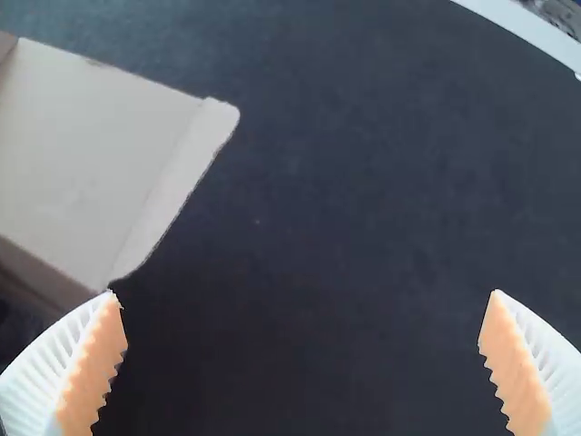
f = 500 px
Prompt: What is the distance between the camera and the lid at (83, 173) in cm?
Response: 26.5 centimeters

Prompt: How long would a straight line from the spot at pixel (465, 114) to the lid at (83, 173) be in cm?
Response: 43.7 centimeters

Prompt: what is distance between the spot at pixel (272, 82) and the spot at pixel (244, 25)
Give it in cm.
Response: 10.4 centimeters

Prompt: Checking: how far is the spot at pixel (323, 382) from my camera right now in cm?
Response: 34.6 centimeters

Prompt: Need to know if the spot at pixel (114, 250) is further from the camera than the spot at pixel (272, 82).
Response: Nope

Prompt: For this photo, is the spot at pixel (244, 25) or the spot at pixel (115, 220) closer to the camera?
Response: The spot at pixel (115, 220)

Prompt: What depth does the camera see the spot at pixel (273, 242) at in cm?
Response: 39.7 centimeters

